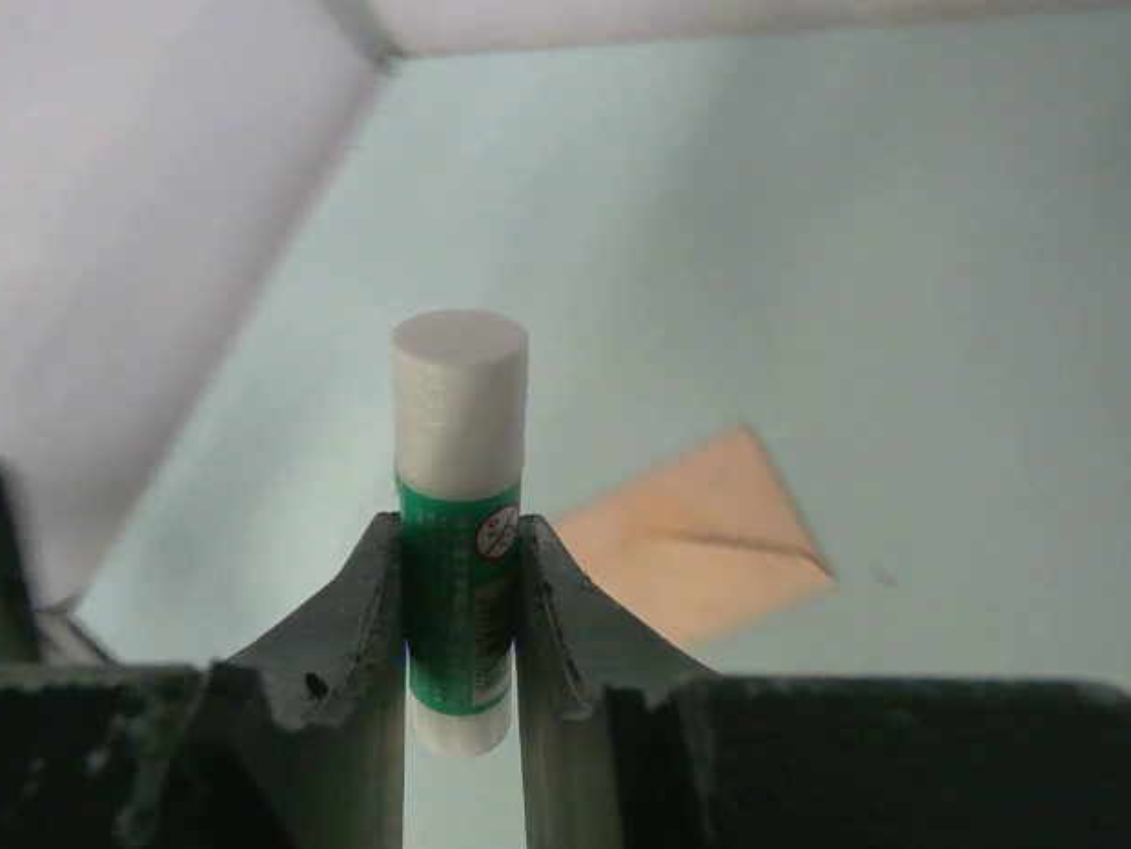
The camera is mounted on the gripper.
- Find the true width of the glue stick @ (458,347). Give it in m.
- 0.017 m
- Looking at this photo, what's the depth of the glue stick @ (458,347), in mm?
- 106 mm
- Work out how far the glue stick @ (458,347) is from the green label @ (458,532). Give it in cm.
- 2.8 cm
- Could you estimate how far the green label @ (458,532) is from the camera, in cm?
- 11.5 cm
